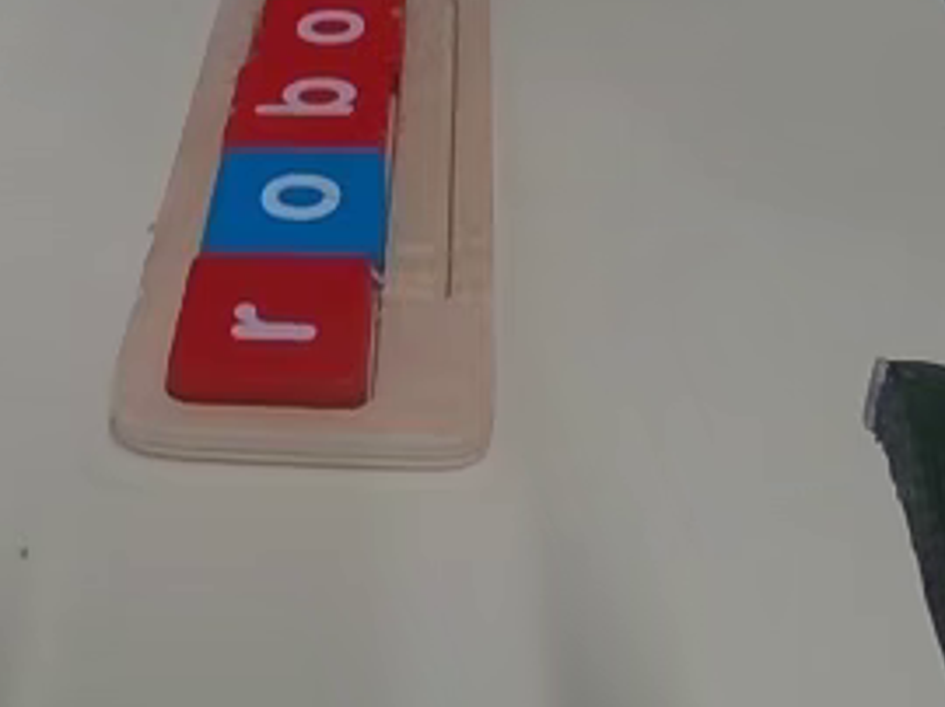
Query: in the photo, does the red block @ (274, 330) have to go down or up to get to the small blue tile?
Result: Up
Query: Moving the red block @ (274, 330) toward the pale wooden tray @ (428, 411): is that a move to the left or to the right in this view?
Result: Right
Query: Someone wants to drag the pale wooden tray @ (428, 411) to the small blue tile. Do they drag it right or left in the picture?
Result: Left
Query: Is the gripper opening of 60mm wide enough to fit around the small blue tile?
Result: Yes
